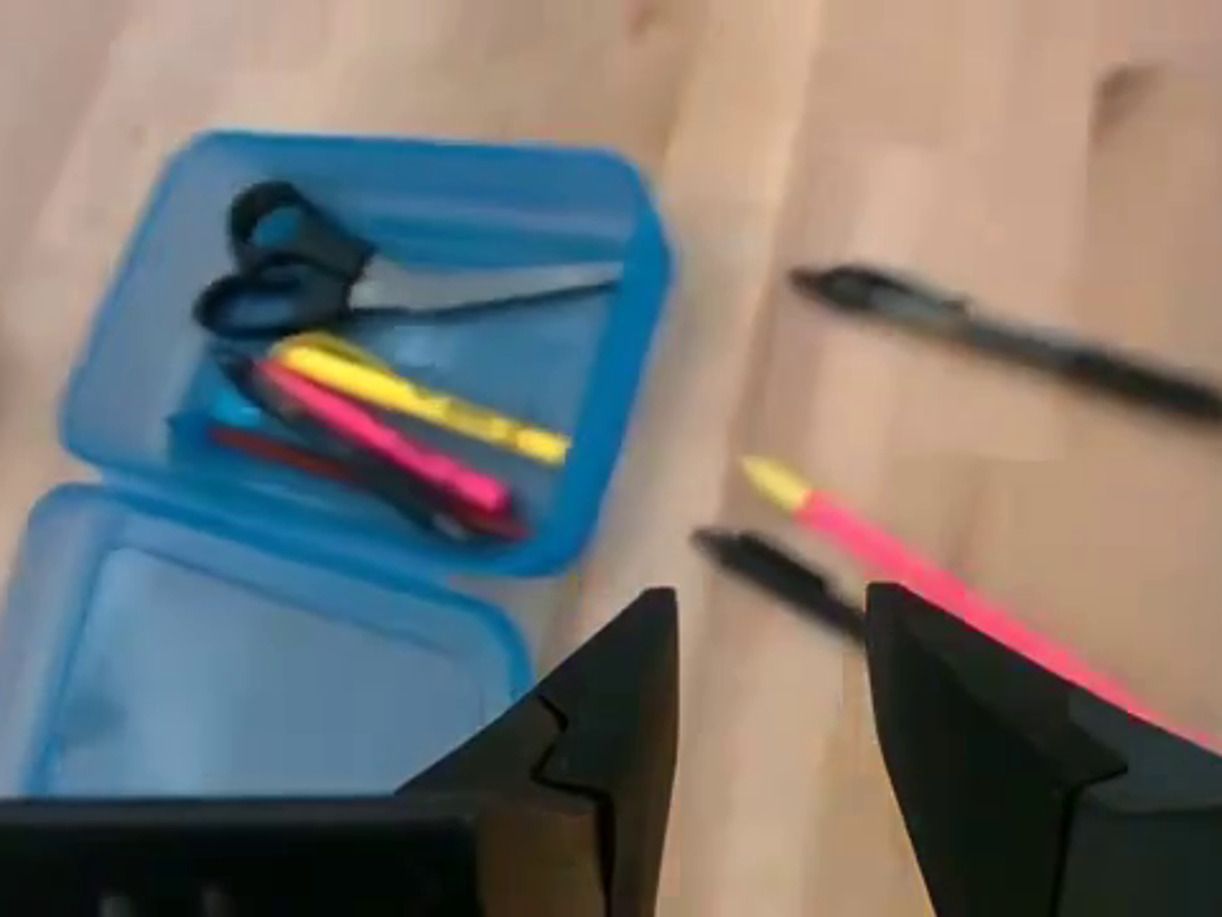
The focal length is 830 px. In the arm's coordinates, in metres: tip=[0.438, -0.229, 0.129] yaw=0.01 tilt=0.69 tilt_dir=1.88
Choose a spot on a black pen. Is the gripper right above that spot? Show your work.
Black pen: pixel (762, 574)
Going straight down, the gripper lands at: (837, 672)
Gap right in the image ≈ -0.019 m
Gap up in the image ≈ 0.027 m
Image right, in the arm's axes = (cos(yaw), sin(yaw)) = (cos(0.01), sin(0.01)) = (1.000, 0.010)
Image up, in the arm's axes = (-sin(yaw), cos(yaw)) = (-0.010, 1.000)
Move = gap right × image right + gap up × image up = -0.019 × (1.000, 0.010) + 0.027 × (-0.010, 1.000) = (-0.019, 0.027) m
Target = tip + move = (0.438, -0.229) + (-0.019, 0.027) = (0.419, -0.202) m
Distance to move = √((-0.019)² + 0.027²) = 0.033 m
Lined up (within 0.02 m)? 0.033 ≥ 0.02, so no
